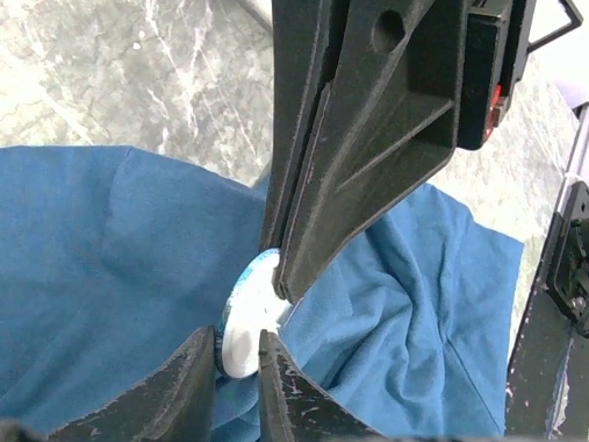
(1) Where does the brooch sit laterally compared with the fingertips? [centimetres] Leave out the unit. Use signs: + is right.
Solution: +0.4
